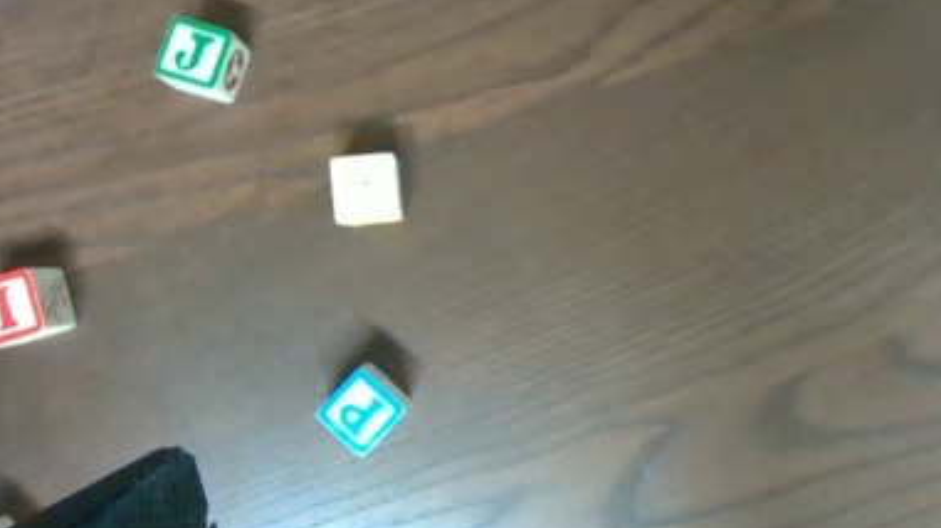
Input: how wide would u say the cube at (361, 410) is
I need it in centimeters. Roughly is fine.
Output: That'd be about 3 cm.
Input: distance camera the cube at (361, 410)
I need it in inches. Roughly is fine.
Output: Around 15 in.
